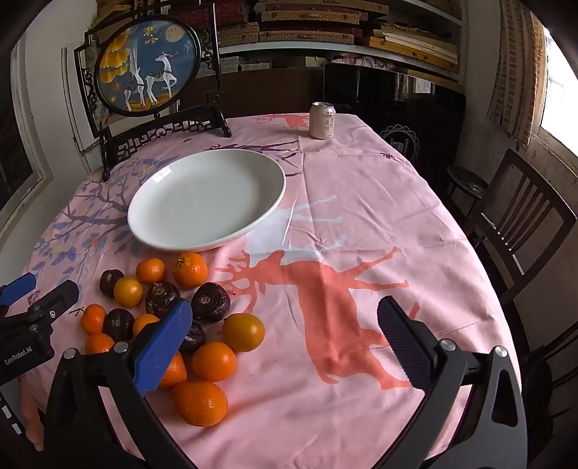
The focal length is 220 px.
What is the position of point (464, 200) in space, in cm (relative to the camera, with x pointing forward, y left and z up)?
(113.6, -121.1, 24.1)

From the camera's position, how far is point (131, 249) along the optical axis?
0.270 meters

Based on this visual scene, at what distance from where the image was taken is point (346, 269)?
243 millimetres

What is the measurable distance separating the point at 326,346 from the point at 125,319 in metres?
0.209

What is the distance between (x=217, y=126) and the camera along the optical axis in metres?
0.590

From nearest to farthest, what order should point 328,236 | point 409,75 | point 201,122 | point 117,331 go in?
point 117,331 < point 328,236 < point 201,122 < point 409,75

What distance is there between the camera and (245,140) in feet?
1.694

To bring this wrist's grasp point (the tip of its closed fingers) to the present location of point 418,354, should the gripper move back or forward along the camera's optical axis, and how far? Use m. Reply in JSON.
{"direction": "back", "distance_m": 0.066}

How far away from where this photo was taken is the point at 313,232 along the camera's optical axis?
286 mm

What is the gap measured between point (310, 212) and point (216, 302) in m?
0.181

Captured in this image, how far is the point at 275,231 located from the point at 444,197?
1412 millimetres

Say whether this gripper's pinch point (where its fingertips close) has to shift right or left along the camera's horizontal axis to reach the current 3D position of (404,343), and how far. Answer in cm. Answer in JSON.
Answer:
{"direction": "right", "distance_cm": 4.9}

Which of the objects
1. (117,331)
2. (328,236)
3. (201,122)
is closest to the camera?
(117,331)

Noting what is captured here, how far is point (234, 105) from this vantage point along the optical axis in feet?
3.549

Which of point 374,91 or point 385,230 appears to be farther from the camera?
point 374,91

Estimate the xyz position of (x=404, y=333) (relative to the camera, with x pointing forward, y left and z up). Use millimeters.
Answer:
(77, -49, -41)

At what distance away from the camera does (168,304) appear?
0.198 meters

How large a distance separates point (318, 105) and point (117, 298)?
0.547 m

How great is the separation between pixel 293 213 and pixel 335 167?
155 millimetres

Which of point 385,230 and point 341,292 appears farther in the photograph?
point 385,230

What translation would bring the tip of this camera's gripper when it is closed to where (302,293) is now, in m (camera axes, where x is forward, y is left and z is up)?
(0.097, -0.016, -0.024)

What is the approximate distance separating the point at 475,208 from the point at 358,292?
4.718ft

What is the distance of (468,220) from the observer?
3.528ft

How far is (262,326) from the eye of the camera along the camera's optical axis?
0.180 metres

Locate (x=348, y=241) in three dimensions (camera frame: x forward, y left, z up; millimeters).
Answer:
(274, -79, -8)

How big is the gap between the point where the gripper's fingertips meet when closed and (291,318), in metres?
0.091

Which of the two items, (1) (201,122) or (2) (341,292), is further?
(1) (201,122)
